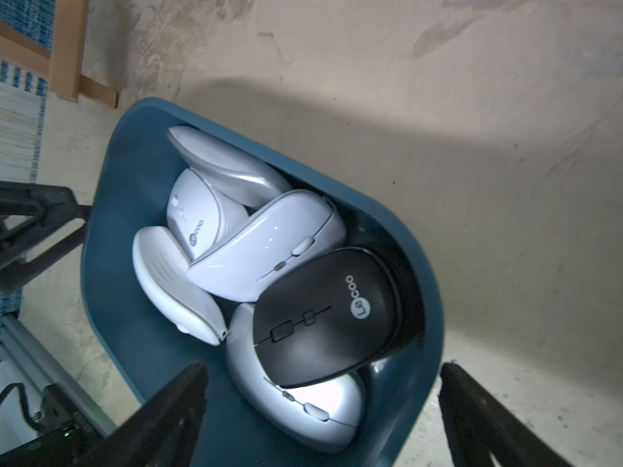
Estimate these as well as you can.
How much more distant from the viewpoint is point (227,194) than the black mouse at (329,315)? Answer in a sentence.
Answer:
Taking the black mouse at (329,315) as the reference, point (227,194) is farther away by 5.1cm.
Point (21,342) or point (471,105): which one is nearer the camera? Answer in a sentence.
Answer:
From the camera's viewpoint, the closer of point (21,342) and point (471,105) is point (471,105).
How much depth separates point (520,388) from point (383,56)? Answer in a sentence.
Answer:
Seen from the camera, point (383,56) lies further off than point (520,388) by about 3.7cm.
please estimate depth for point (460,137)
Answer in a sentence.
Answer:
In this image, the depth of point (460,137) is roughly 14.2cm.
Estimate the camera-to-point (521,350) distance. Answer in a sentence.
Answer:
The depth of point (521,350) is 12.8cm.
